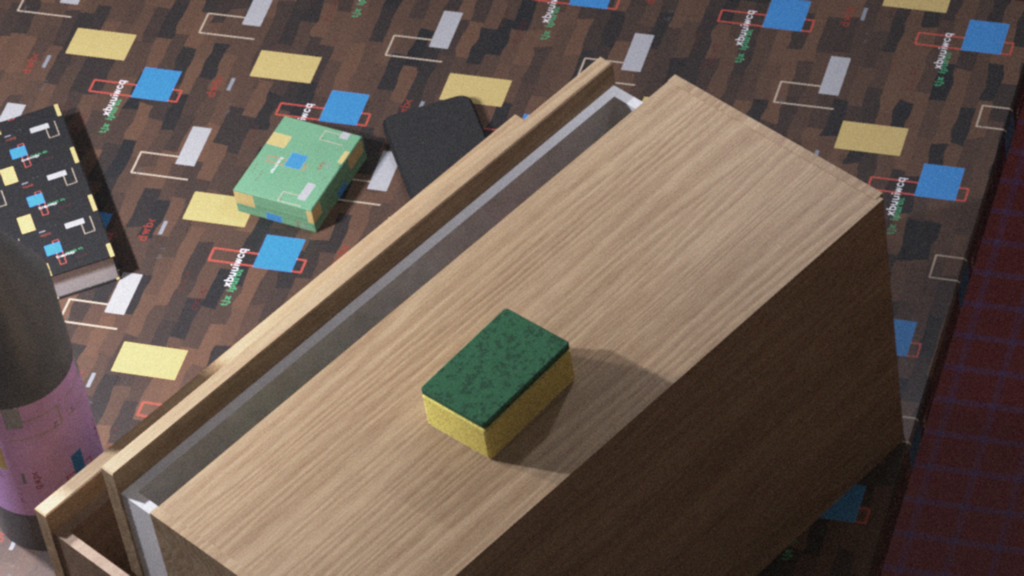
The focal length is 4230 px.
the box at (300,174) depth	325 cm
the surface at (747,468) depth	288 cm
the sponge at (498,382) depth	273 cm
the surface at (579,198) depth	288 cm
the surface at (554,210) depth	288 cm
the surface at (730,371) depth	280 cm
